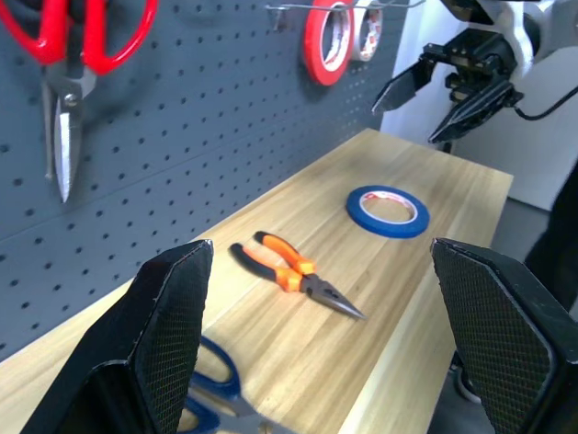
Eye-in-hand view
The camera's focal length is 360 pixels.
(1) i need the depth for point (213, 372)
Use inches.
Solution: Estimated at 11.1 in.
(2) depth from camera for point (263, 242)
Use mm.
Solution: 415 mm or so.
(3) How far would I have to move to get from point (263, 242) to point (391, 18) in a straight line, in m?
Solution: Straight line: 0.468 m.
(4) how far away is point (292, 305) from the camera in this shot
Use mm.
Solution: It's roughly 347 mm from the lens.
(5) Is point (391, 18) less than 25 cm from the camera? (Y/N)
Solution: N
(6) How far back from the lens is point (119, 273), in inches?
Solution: Maybe 13.4 in.
